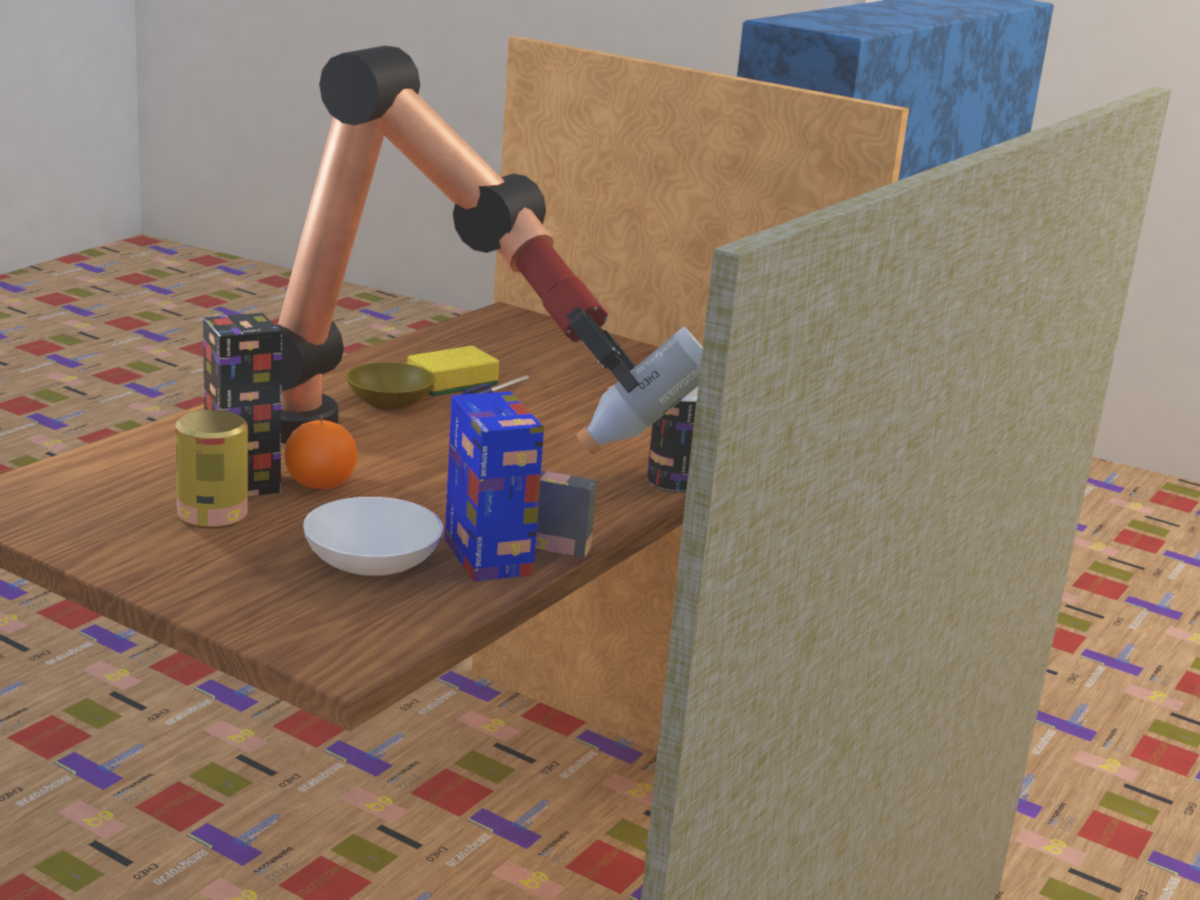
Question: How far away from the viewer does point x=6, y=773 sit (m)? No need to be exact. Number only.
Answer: 2.4

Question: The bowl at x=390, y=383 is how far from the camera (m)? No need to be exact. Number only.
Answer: 2.1

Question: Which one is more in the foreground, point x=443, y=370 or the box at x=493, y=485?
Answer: box at x=493, y=485

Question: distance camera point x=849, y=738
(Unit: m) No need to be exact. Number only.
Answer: 1.6

